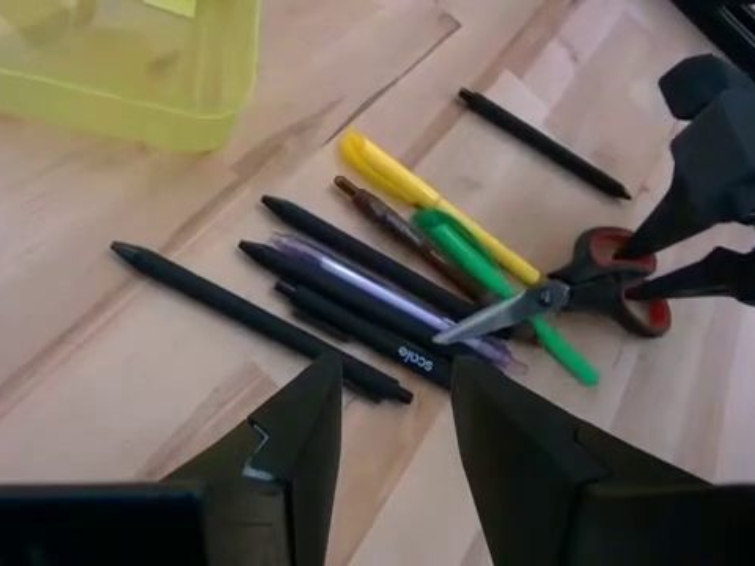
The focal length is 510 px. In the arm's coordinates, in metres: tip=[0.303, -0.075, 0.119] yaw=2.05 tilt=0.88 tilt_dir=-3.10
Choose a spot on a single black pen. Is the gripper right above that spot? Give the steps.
Single black pen: pixel (546, 145)
Where the gripper would land: (246, 442)
Gap right in the picture: about 0.182 m
Gap up in the picture: about 0.199 m
Picture right, in the arm's axes = (cos(yaw), sin(yaw)) = (cos(2.05), sin(2.05)) = (-0.461, 0.887)
Picture up, in the arm's axes = (-sin(yaw), cos(yaw)) = (-0.887, -0.461)
Move = gap right * picture right + gap up * picture up = 0.182 * (-0.461, 0.887) + 0.199 * (-0.887, -0.461) = (-0.260, 0.070) m
Goal = tip + move = (0.303, -0.075) + (-0.260, 0.070) = (0.043, -0.005) m
Distance to move = sqrt((-0.260)^2 + 0.070^2) = 0.269 m
Lined up (within 0.02 m)? 0.269 >= 0.02, so no
